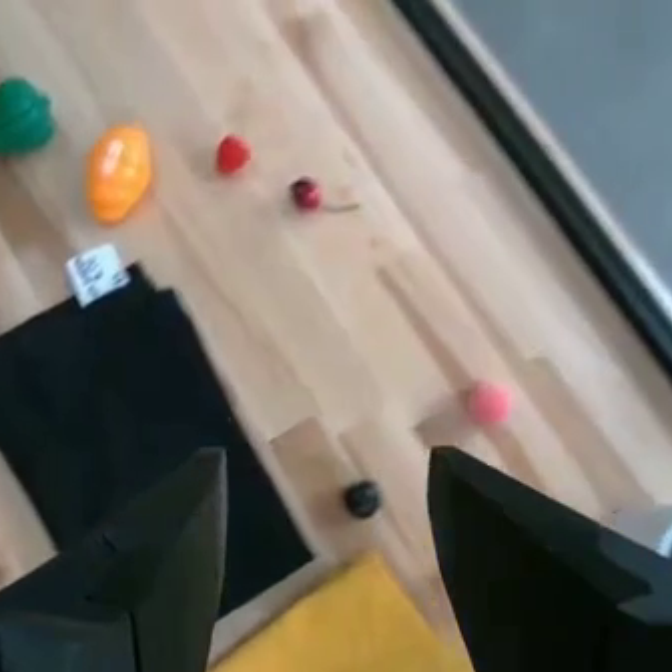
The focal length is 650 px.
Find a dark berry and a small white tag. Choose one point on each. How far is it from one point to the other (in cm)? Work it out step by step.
Dark berry: pixel (362, 498), depth: about 42.6 cm
Small white tag: pixel (97, 271), depth: about 46.4 cm
Offset across the image: about 23.9 cm
Depth offset = 46.4 - 42.6 = 3.8 cm
Distance = sqrt(offset across the image^2 + depth offset^2) = sqrt(23.9^2 + 3.8^2) = 24.2 cm
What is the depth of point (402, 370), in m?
0.46
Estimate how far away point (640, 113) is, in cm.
151.4
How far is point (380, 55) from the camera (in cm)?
52.1
